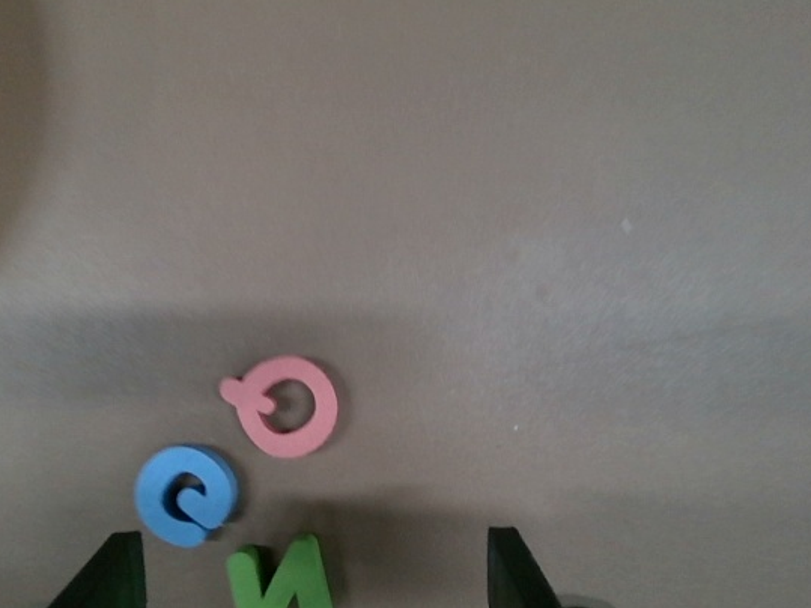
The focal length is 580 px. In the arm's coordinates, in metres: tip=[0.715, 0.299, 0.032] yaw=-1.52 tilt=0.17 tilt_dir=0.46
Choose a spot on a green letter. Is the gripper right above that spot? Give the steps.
Green letter: pixel (262, 604)
Going straight down, the gripper lands at: (327, 508)
Offset right in the image ≈ -0.020 m
Offset up in the image ≈ -0.028 m
Image right, in the arm's axes = (cos(yaw), sin(yaw)) = (cos(-1.52), sin(-1.52)) = (0.051, -0.999)
Image up, in the arm's axes = (-sin(yaw), cos(yaw)) = (0.999, 0.051)
Move = offset right × image right + offset up × image up = -0.020 × (0.051, -0.999) + (-0.028) × (0.999, 0.051) = (-0.029, 0.019) m
Goal = tip + move = (0.715, 0.299) + (-0.029, 0.019) = (0.686, 0.318) m
Distance to move = √((-0.029)² + 0.019²) = 0.035 m
Lined up (within 0.02 m)? 0.035 ≥ 0.02, so no
